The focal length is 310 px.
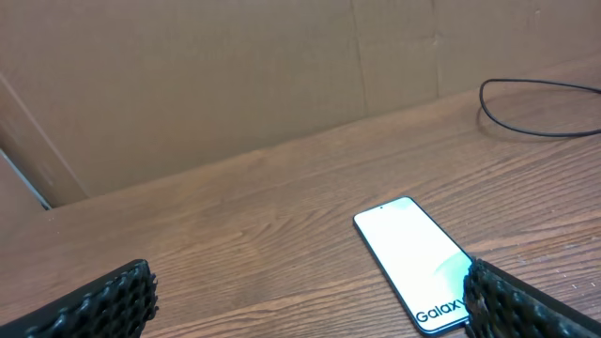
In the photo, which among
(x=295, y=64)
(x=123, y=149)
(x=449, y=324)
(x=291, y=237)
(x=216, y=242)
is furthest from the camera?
(x=123, y=149)

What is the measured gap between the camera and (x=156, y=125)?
2.017 feet

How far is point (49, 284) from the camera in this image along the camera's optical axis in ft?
1.357

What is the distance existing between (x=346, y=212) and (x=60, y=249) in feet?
1.518

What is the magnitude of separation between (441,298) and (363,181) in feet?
0.669

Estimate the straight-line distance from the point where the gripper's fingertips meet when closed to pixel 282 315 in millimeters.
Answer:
212

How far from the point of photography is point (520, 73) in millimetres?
611

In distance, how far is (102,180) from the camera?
0.671 meters

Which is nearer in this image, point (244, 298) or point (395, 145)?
point (244, 298)

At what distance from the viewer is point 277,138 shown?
64.1 centimetres

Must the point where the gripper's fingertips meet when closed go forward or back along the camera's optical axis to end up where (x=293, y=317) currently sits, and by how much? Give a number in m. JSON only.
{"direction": "forward", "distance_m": 0.181}

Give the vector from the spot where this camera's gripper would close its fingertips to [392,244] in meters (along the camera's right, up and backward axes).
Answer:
(0.094, -0.043, -0.215)

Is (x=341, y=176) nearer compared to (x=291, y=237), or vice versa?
(x=291, y=237)

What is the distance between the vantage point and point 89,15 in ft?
1.692

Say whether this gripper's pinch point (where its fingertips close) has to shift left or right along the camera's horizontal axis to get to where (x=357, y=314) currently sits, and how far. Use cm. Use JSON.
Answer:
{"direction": "right", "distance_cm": 4.9}

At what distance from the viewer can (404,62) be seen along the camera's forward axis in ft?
1.907

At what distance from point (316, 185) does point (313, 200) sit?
0.037m

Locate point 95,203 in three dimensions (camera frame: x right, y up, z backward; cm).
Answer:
(-41.0, -6.7, -60.4)

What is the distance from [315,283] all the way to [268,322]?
0.057 meters

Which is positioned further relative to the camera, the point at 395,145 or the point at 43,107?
the point at 43,107

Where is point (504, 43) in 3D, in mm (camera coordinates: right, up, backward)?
(391, 242, -580)

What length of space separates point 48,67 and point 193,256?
1.546 feet

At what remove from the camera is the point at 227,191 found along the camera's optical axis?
0.510 meters

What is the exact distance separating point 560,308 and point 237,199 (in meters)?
0.439

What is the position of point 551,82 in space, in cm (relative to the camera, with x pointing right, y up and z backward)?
(45.0, 15.7, -54.3)

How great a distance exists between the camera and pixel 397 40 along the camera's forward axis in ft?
1.842

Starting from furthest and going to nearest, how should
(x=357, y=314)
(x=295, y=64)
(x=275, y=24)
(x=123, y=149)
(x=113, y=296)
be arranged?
(x=123, y=149), (x=295, y=64), (x=275, y=24), (x=357, y=314), (x=113, y=296)
